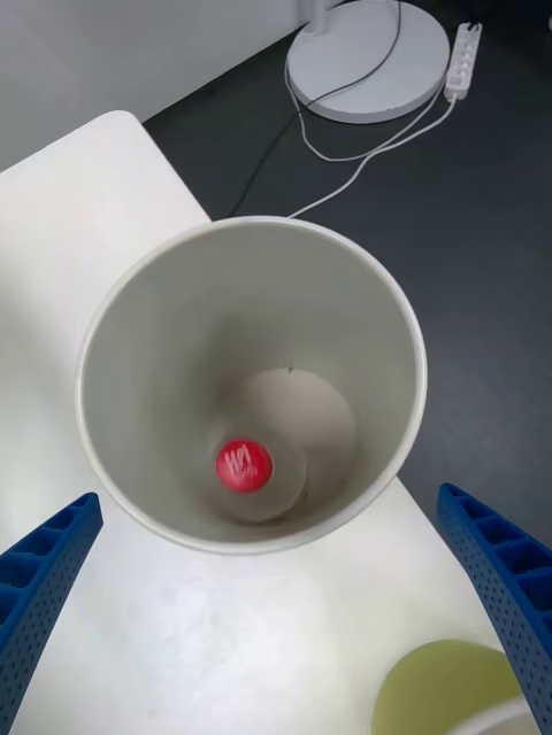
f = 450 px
Of pixel (153,380) and the gray bin at (381,311), the shallower in depth is the gray bin at (381,311).
Relative to the camera, pixel (52,334) sits at a depth of 0.57 m.
From the lens, pixel (414,68) is about 1.58 m away.
